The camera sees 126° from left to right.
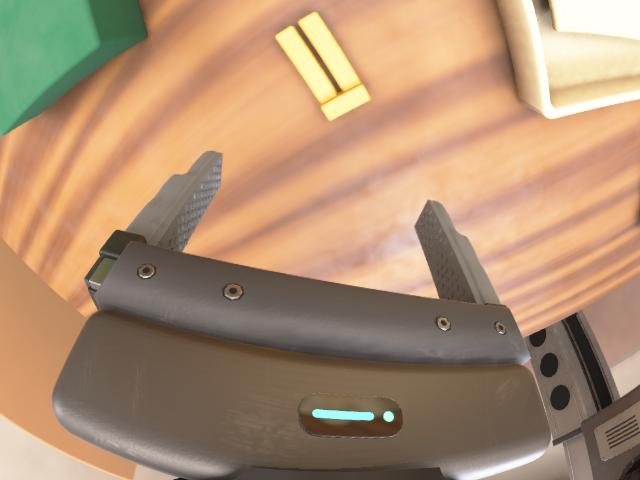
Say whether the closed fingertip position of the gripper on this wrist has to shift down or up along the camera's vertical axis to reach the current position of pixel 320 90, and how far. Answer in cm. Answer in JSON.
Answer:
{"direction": "up", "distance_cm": 6.4}

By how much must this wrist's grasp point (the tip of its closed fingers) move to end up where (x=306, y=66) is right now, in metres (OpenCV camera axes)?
(-0.011, -0.076, 0.000)

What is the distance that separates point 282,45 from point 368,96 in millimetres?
60

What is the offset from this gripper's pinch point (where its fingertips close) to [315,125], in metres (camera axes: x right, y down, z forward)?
(-0.006, -0.050, 0.032)

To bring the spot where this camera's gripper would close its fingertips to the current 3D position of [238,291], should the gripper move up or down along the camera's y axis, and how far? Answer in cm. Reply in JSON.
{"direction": "down", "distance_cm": 3.7}

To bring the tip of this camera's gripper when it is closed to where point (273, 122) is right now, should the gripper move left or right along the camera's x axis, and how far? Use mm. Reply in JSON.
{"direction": "left", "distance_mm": 34}

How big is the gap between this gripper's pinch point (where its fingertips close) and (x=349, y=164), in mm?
59

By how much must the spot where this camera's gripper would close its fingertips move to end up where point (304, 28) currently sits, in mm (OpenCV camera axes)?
(-12, -94, -15)

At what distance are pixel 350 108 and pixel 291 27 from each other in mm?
61

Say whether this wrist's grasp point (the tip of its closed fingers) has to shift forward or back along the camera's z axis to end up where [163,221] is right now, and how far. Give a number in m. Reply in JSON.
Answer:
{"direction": "back", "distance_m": 0.061}

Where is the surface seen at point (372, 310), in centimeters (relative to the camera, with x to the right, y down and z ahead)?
(1.2, 1.6, 6.5)

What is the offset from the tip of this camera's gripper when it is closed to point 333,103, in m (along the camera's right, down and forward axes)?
(0.005, -0.056, 0.011)

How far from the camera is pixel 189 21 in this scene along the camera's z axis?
0.136 meters

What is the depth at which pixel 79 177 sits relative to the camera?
211 mm

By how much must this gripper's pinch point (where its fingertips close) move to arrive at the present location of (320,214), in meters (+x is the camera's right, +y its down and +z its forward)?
(-0.002, 0.006, 0.079)

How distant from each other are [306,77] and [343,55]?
1.02 inches

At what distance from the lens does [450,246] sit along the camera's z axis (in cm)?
12.1

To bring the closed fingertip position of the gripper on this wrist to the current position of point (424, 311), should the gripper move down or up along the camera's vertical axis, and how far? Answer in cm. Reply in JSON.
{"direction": "down", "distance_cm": 4.4}

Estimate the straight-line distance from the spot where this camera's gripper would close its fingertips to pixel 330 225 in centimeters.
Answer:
8.7

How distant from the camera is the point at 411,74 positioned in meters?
0.156
